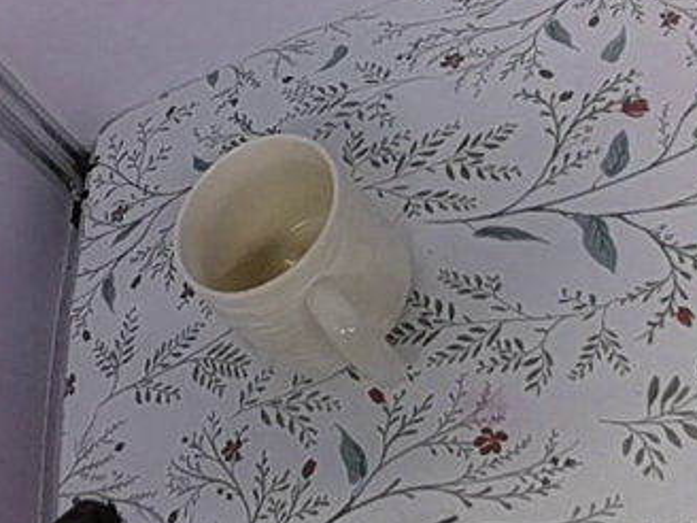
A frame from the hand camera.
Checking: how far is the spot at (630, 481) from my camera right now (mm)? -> ~288 millimeters
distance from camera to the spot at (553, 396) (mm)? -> ~322 millimeters
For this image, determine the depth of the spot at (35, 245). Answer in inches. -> ~21.6 inches
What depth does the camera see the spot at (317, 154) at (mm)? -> ~338 millimeters
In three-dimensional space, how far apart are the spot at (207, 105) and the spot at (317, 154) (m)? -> ~0.224 meters
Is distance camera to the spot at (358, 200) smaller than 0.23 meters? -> No
